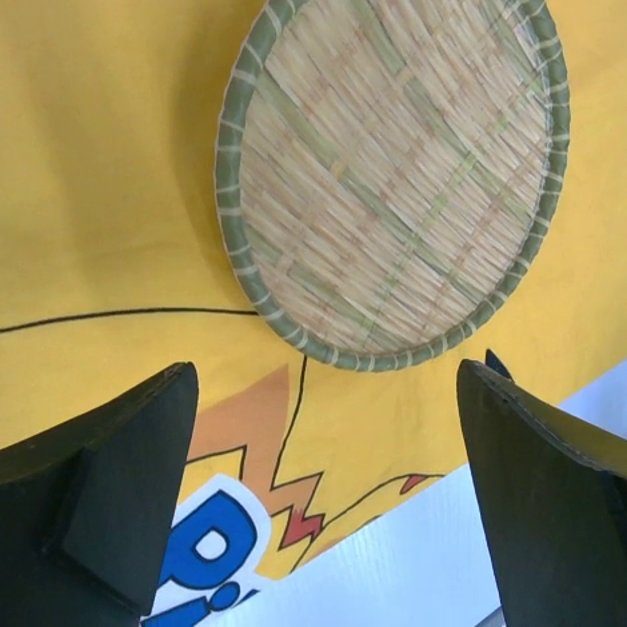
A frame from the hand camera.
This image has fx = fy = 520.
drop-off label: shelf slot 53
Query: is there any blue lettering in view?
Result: Yes, there is.
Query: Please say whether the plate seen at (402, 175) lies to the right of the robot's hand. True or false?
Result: true
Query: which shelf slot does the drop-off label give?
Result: The label gives shelf slot 53.
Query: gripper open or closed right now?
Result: The gripper is open.
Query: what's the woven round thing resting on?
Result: It's resting on a yellow cloth with a cartoon-style print.
